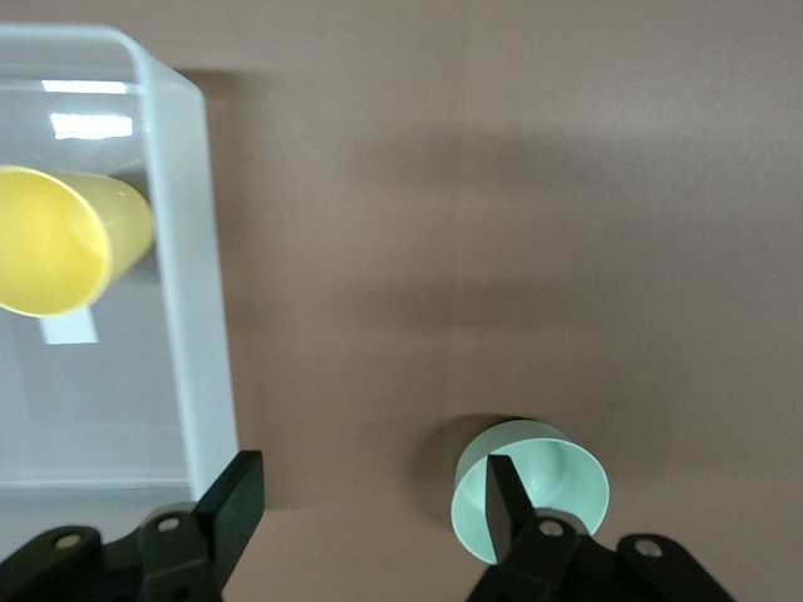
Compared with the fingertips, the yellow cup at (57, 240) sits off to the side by 8.1 in left.
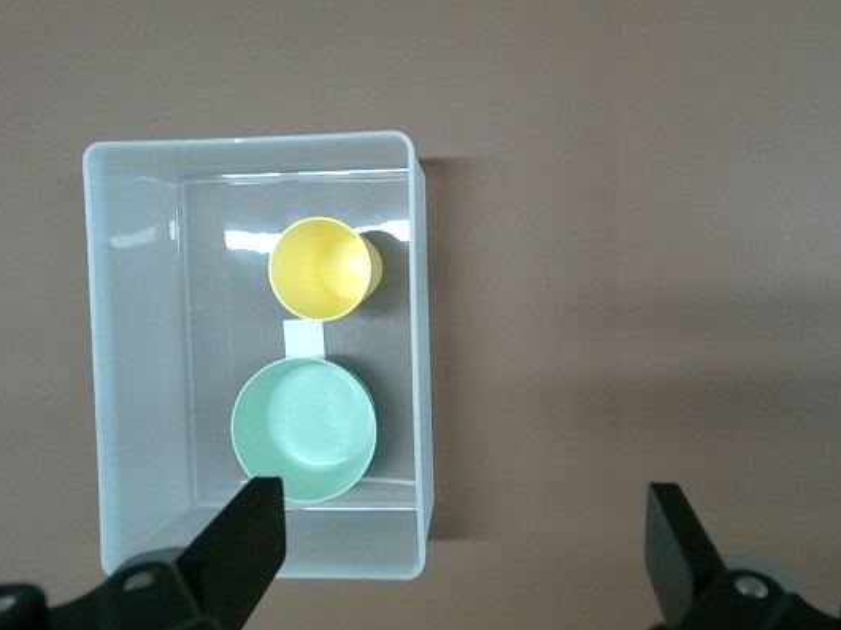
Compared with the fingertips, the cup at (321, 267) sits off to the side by 5.9 in left.
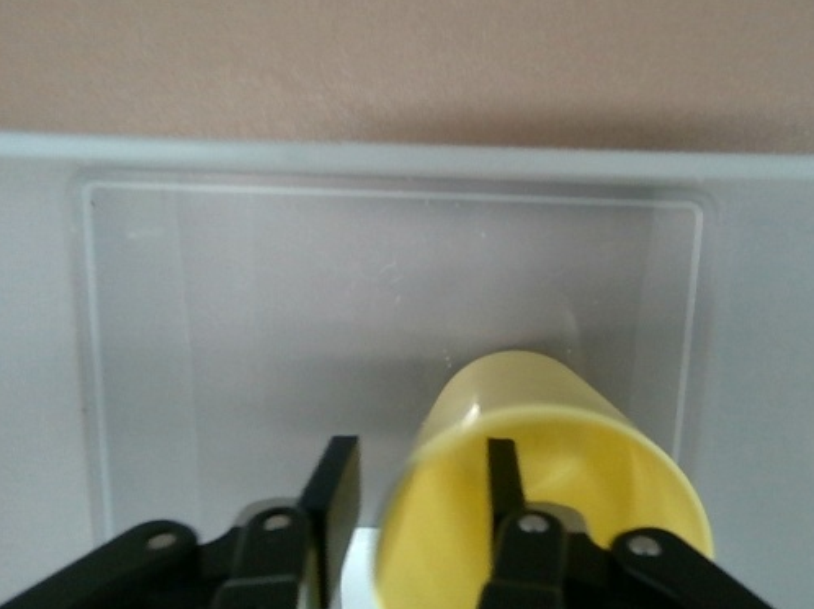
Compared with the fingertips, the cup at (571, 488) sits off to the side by 1.8 in right.
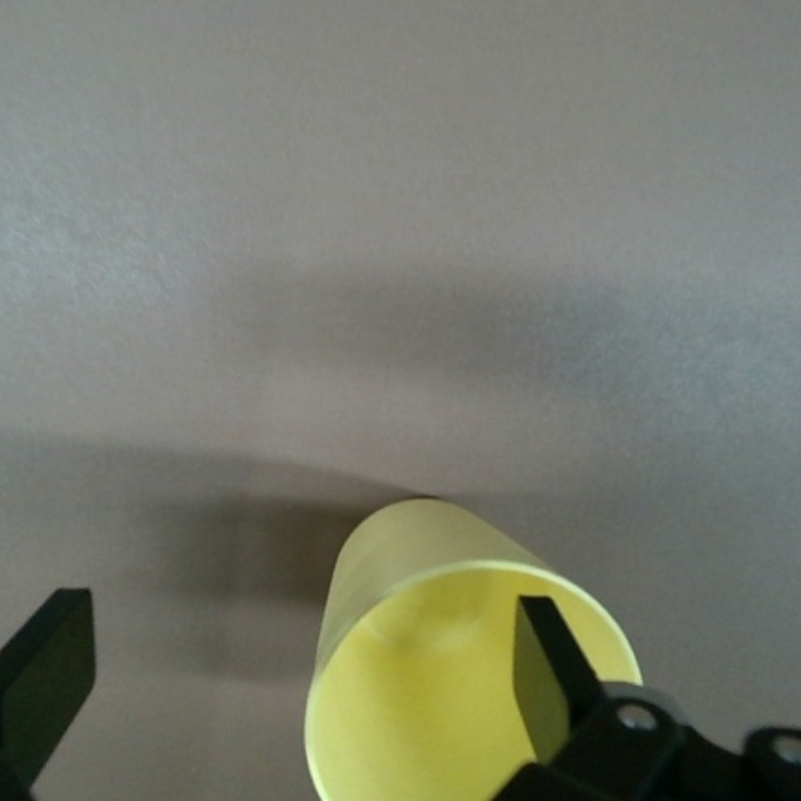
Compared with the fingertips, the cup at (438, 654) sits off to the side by 1.6 in right.
